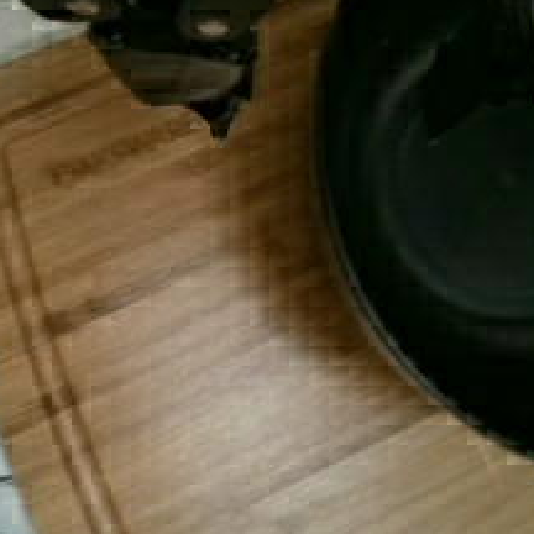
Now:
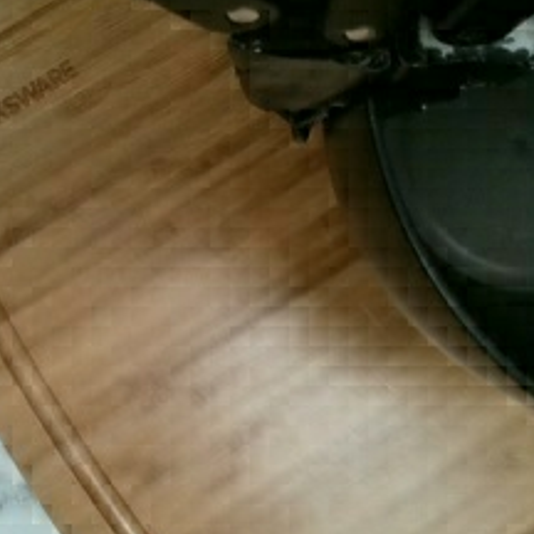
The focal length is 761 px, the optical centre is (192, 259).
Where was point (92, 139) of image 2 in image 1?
[207, 209]
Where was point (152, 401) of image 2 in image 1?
[231, 530]
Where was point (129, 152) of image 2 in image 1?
[247, 230]
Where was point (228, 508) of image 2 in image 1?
out of view
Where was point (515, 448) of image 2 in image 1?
out of view
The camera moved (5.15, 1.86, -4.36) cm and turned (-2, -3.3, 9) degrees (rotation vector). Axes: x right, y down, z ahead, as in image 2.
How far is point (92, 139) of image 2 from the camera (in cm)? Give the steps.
In image 1: (207, 209)
Lens distortion: small
Corrected for the turn = (207, 209) rotated by (2, 3.3, -9) degrees = (241, 177)
Parallax in x = 241 − 92 = 149 px
Pixels from centre = 241 − 192 = 49 px
Depth = (focal length × move right − pixels from centre × move ahead) ÷ parallax = (761 × 5.15 − 49 × (-4.36)) ÷ 149 = (3919.15 − (-213.64)) ÷ 149 = 4132.79 ÷ 149 = 27.7 cm
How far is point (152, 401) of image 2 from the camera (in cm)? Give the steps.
In image 1: (231, 530)
Lens distortion: small
Corrected for the turn = (231, 530) rotated by (2, 3.3, -9) degrees = (314, 489)
Parallax in x = 314 − 152 = 162 px
Pixels from centre = 314 − 192 = 122 px
Depth = (focal length × move right − pixels from centre × move ahead) ÷ parallax = (761 × 5.15 − 122 × (-4.36)) ÷ 162 = (3919.15 − (-531.92)) ÷ 162 = 4451.07 ÷ 162 = 27.5 cm
